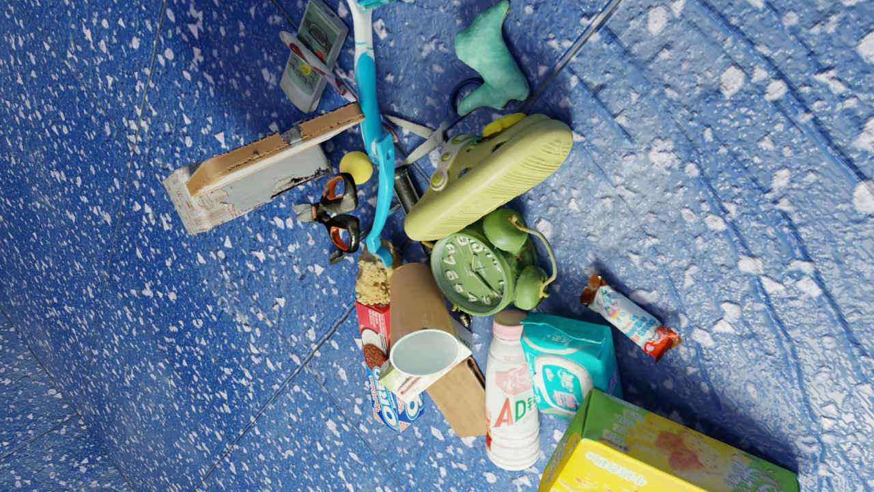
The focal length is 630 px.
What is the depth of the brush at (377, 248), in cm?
73.2
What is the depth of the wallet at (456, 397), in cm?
84.0
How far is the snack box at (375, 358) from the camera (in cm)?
86.9
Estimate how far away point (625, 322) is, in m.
0.608
